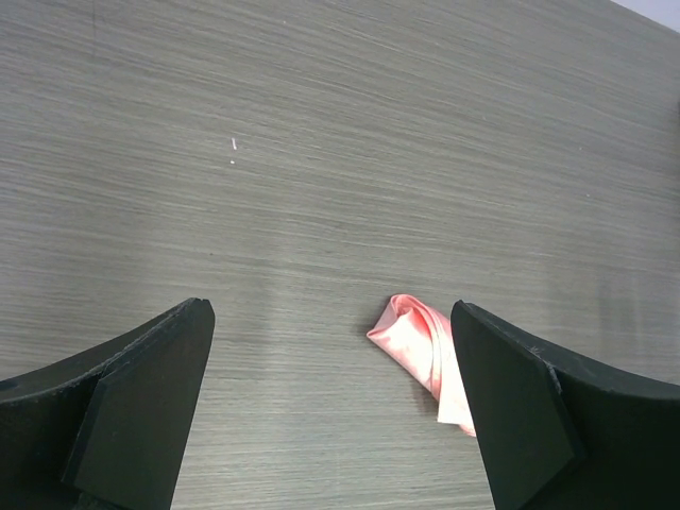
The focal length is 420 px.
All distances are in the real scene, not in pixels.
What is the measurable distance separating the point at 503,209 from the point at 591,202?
14.6cm

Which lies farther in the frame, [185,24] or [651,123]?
[651,123]

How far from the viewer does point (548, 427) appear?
82 millimetres

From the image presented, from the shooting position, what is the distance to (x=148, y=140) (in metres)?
0.346

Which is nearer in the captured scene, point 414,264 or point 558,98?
point 414,264

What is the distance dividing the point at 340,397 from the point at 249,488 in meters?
0.101

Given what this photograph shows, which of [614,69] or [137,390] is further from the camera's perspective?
[614,69]

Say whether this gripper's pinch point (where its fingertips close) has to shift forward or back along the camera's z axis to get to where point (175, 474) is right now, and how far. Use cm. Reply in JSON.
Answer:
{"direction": "back", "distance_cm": 3.3}

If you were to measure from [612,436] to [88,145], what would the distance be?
379 millimetres

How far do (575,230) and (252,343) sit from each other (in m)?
0.407

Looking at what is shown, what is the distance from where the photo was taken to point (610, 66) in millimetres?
591

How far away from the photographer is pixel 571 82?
1.814ft

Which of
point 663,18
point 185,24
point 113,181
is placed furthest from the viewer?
point 663,18

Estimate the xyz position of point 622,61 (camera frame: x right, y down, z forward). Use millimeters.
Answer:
(411, -287, 603)

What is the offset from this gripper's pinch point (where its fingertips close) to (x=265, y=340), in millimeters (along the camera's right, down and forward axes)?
(-61, 52, 202)

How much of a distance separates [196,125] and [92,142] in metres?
0.082

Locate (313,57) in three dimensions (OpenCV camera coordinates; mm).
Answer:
(-27, -201, 417)

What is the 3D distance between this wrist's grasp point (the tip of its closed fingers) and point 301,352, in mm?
222

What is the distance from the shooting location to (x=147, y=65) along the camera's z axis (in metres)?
0.357

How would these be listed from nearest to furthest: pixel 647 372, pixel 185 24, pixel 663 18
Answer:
pixel 185 24 → pixel 647 372 → pixel 663 18

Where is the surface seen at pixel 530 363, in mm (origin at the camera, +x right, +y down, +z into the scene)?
(41, 23, 89)

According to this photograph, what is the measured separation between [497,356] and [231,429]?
0.279 metres

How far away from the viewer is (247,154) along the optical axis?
374 millimetres

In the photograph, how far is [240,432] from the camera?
0.331m

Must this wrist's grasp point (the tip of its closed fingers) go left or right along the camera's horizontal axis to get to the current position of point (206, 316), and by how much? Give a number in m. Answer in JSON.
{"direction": "left", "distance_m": 0.043}

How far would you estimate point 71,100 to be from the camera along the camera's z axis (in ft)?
1.086

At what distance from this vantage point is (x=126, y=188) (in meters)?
0.334
